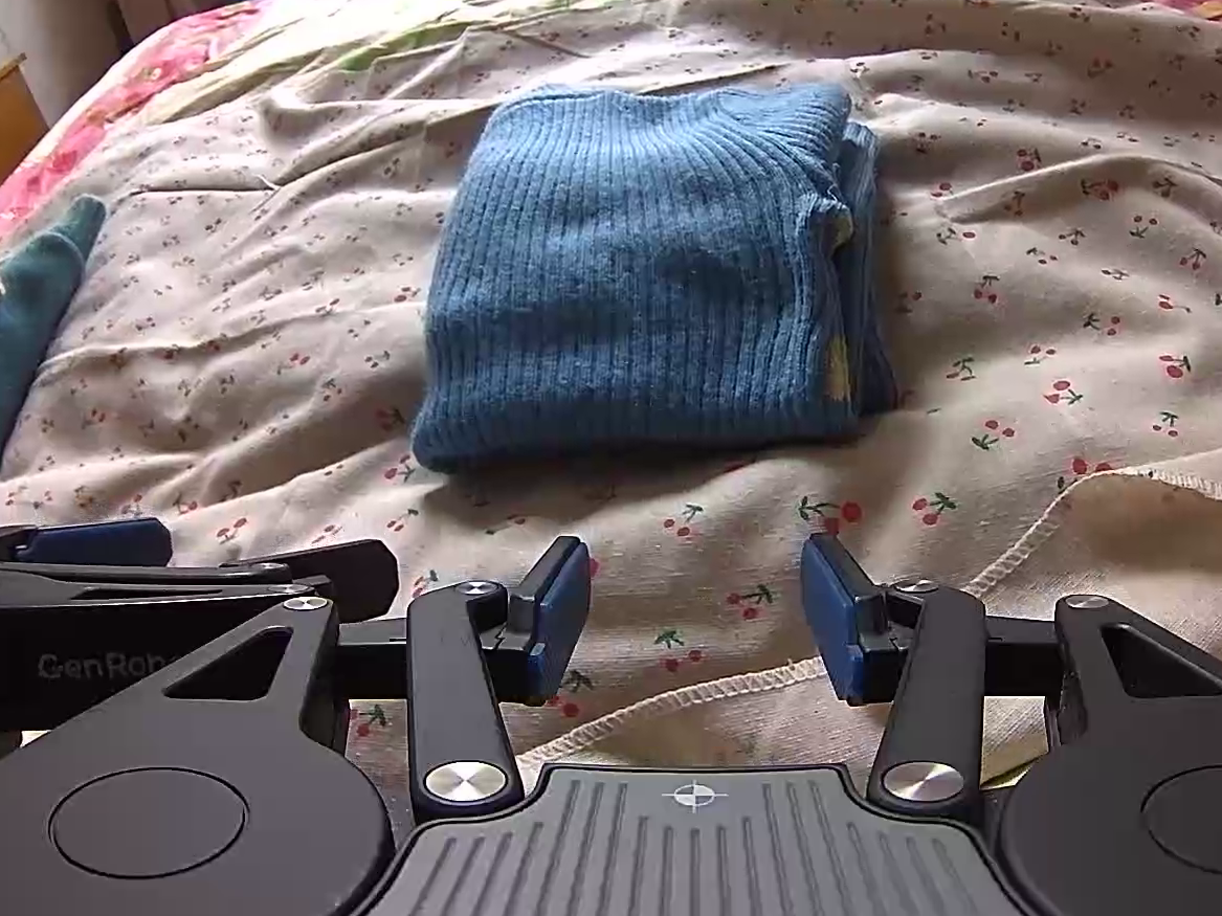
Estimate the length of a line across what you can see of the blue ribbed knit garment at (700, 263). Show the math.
True size ≈ 17.1 cm
Edges: (432, 283), (873, 251)
Apparent size = sqrt((873 - 432)^2 + (283 - 251)^2) = 442 px
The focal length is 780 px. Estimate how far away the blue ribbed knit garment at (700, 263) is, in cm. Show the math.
Distance = focal length * true size / apparent size = 780 * 17.1 / 442 = 30.2 cm
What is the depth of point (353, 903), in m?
0.04
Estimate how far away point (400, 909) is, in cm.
4.1
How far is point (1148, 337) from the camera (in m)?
0.26
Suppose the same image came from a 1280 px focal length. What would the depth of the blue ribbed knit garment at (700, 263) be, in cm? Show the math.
Distance = focal length * true size / apparent size = 1280 * 17.1 / 442 = 49.5 cm
